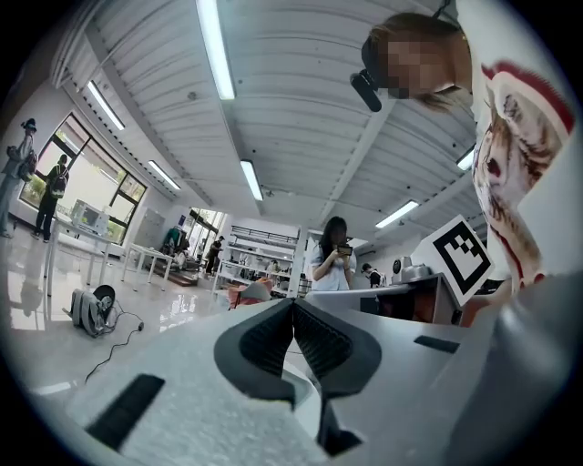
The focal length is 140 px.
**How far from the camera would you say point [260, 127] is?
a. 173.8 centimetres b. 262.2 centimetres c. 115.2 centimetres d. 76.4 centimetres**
a. 173.8 centimetres

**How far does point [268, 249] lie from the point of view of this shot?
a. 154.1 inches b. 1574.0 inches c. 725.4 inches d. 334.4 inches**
a. 154.1 inches

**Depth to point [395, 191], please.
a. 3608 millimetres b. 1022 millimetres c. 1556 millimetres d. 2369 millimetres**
d. 2369 millimetres

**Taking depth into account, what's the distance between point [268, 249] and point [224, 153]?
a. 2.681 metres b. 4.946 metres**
a. 2.681 metres

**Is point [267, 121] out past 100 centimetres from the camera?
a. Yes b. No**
a. Yes

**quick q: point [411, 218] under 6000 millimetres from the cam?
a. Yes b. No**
a. Yes

